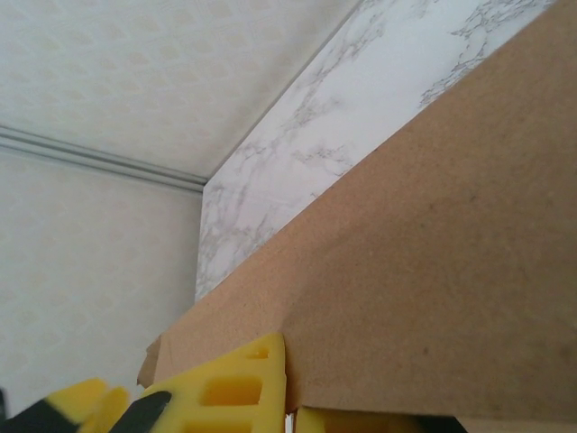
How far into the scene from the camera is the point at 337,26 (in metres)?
0.42

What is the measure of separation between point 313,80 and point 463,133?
0.41m

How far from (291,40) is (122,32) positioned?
21.6 cm

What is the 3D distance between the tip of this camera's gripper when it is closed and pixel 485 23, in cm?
26.8

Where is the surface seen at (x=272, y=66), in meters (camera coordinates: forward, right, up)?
(0.511, -0.022, 0.221)

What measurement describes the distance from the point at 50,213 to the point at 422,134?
743mm

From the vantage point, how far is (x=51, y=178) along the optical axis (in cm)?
67.0

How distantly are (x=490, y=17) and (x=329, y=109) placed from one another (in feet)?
0.60

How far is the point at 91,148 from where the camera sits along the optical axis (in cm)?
69.6

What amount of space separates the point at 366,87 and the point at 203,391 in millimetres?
337

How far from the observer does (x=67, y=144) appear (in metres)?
0.67

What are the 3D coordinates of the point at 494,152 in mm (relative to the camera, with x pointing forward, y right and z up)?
(58, 34, 11)

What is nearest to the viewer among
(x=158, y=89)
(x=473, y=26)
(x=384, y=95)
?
(x=473, y=26)

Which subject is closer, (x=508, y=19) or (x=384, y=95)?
(x=508, y=19)

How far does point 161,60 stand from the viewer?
49.2 centimetres

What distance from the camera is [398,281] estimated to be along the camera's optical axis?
0.07m

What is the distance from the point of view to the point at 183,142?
2.265 ft

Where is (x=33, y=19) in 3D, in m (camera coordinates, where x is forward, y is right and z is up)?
(0.425, -0.307, 0.241)

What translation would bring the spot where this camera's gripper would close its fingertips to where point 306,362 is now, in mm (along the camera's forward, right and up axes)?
(-17, 3, 5)

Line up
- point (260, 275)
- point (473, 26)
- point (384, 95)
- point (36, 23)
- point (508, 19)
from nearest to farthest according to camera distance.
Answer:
1. point (260, 275)
2. point (508, 19)
3. point (473, 26)
4. point (384, 95)
5. point (36, 23)

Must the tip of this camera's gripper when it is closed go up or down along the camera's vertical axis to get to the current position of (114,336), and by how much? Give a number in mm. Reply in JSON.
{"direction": "down", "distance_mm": 176}

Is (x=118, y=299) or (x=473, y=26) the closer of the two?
(x=473, y=26)

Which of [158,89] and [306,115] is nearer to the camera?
[306,115]

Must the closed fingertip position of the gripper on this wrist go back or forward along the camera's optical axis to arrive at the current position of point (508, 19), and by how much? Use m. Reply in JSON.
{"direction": "forward", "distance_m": 0.138}

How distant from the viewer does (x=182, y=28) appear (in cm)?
44.4

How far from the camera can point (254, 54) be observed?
48.9 cm

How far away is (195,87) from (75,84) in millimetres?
177
